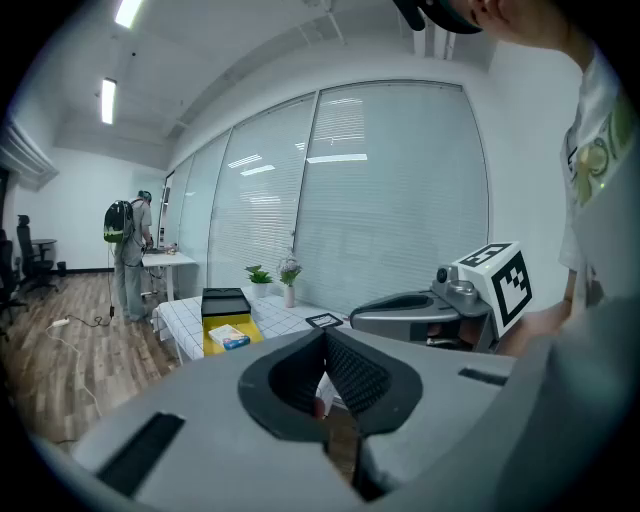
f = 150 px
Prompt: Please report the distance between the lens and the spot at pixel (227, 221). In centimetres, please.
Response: 125.3

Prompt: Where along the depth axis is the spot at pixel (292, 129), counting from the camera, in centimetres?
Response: 96.7

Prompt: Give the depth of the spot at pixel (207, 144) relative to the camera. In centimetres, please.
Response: 155.8

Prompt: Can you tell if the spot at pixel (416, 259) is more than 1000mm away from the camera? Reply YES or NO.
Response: NO

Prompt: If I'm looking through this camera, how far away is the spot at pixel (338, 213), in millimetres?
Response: 836

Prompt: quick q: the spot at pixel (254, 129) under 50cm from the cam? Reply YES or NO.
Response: NO

